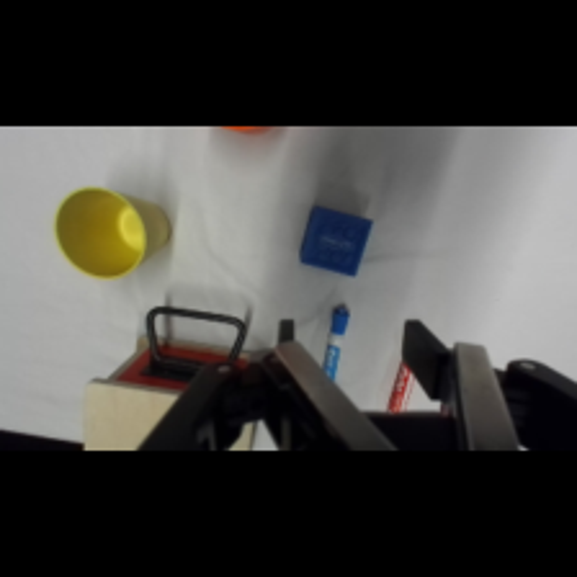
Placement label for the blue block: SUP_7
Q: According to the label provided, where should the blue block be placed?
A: The blue block should be placed at SUP_7.
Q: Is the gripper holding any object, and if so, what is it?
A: The gripper does not appear to be holding anything.
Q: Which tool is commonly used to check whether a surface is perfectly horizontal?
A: A spirit level
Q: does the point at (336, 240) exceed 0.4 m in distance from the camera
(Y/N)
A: N.
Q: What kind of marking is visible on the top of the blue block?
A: Faint raised or embossed lettering
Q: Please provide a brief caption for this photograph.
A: Robot gripper above assorted tabletop objects
